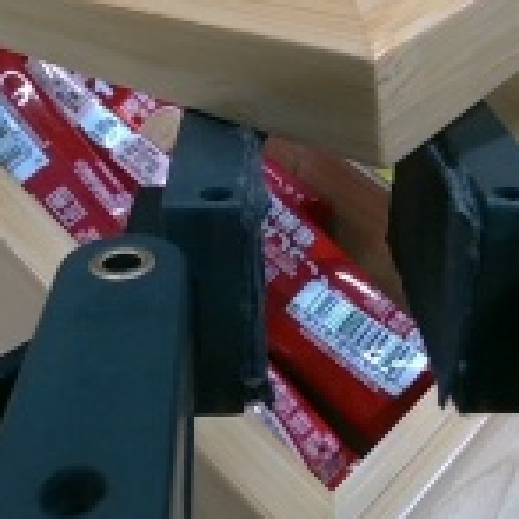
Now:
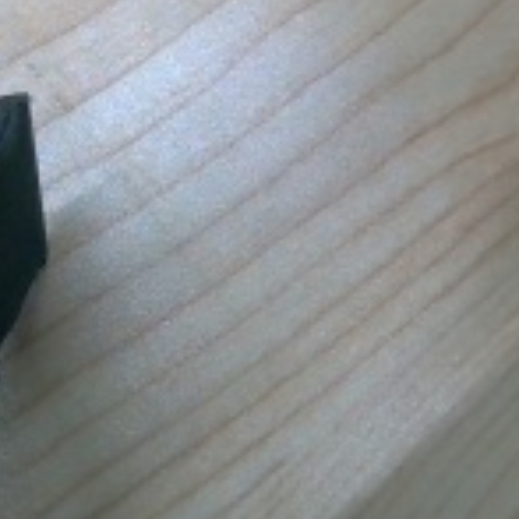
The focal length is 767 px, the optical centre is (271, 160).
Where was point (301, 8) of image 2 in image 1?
out of view
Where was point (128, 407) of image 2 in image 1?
out of view
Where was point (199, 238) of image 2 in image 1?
out of view
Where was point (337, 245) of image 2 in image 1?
out of view
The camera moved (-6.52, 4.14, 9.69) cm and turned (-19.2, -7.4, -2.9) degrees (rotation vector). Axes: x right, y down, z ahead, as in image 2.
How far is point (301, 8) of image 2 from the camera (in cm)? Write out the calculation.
Match in image 1: out of view, so can't triangulate
Depth by eye ≈ 12.0 cm
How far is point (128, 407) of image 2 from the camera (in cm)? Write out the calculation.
Match in image 1: out of view, so can't triangulate
Depth by eye ≈ 9.3 cm
